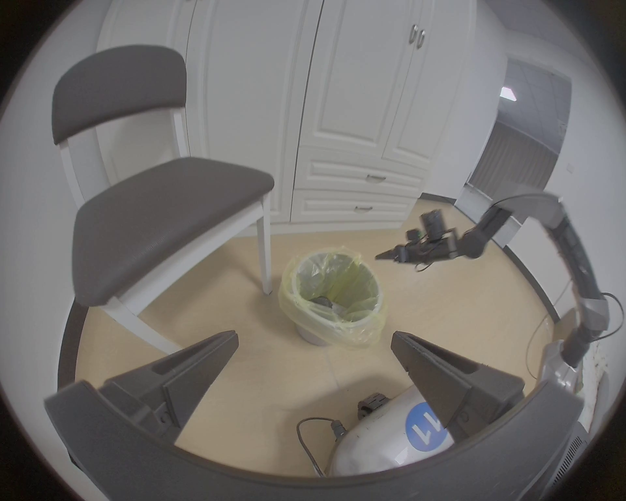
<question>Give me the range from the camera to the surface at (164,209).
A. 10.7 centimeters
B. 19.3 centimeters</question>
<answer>B. 19.3 centimeters</answer>
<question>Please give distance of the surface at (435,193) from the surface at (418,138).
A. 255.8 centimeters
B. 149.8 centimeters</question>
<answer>B. 149.8 centimeters</answer>
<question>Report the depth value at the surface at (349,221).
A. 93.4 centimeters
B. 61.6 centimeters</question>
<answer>A. 93.4 centimeters</answer>
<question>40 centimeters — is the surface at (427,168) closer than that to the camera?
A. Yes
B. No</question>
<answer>B. No</answer>
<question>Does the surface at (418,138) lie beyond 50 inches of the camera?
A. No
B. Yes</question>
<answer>A. No</answer>
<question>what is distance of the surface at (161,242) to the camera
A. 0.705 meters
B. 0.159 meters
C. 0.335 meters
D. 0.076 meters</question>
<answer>B. 0.159 meters</answer>
